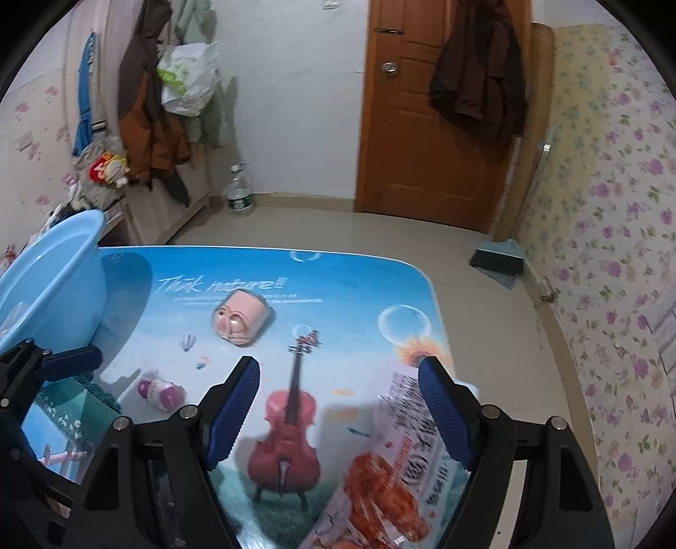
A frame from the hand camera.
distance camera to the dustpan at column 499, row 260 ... 113.2 cm
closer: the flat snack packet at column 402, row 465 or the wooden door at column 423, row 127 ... the flat snack packet
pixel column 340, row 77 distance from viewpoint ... 101.0 cm
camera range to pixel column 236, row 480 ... 12.2 cm
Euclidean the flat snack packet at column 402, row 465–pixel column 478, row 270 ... 129.4 cm
